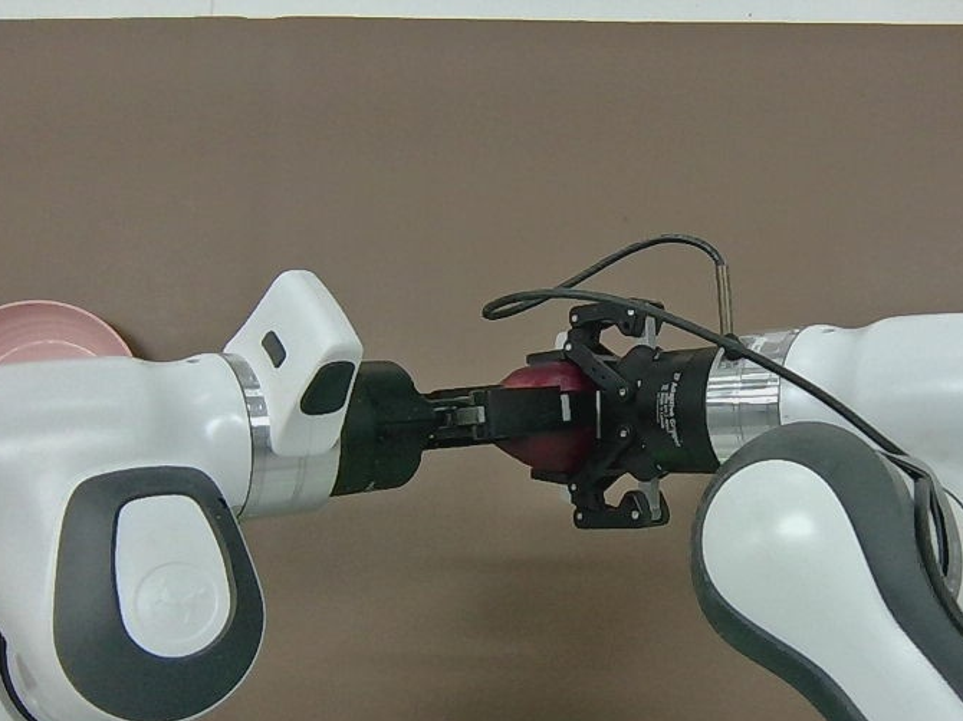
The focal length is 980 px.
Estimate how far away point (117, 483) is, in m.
0.43
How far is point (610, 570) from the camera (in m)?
0.86
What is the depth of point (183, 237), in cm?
89.2
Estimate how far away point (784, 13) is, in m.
0.94
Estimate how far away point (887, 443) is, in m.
0.47
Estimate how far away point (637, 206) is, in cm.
90.3
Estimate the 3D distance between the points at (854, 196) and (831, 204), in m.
0.03
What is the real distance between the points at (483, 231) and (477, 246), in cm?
1.4
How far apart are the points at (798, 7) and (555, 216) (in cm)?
30.9
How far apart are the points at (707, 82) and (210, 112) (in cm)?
46.5
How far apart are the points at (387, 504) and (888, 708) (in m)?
0.59
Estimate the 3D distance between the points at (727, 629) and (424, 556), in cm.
50.1
